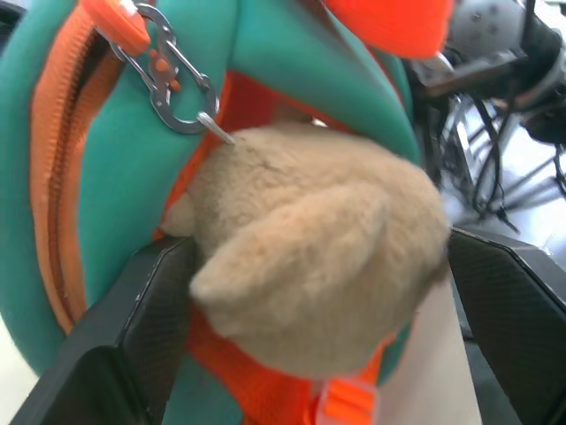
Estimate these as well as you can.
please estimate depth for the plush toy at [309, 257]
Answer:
It's about 6.9 cm away.
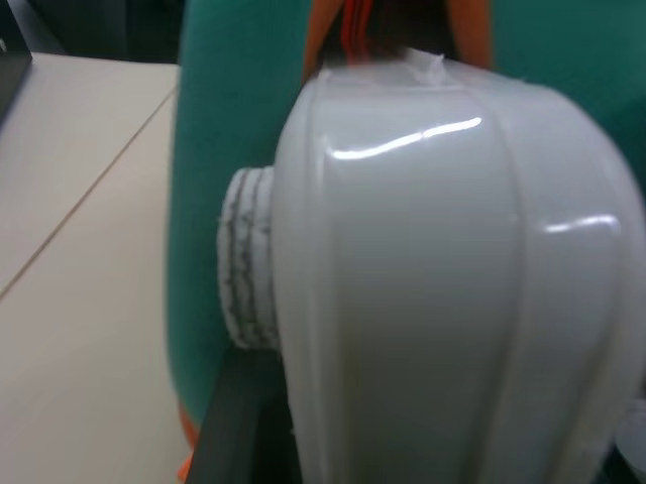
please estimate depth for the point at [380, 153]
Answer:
It's about 5.6 cm away.
